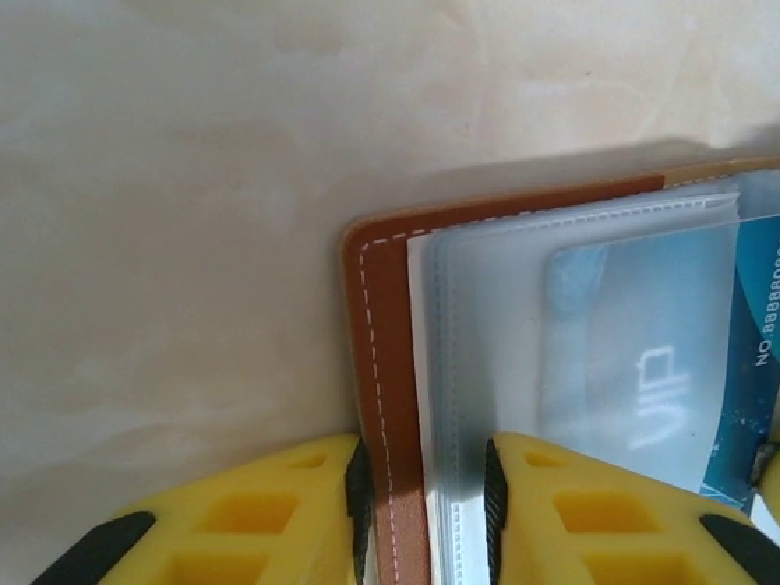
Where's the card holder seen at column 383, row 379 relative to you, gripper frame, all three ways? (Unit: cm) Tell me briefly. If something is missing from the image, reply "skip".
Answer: About 1 cm to the left, 2 cm up and 0 cm back.
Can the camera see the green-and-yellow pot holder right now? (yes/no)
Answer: No
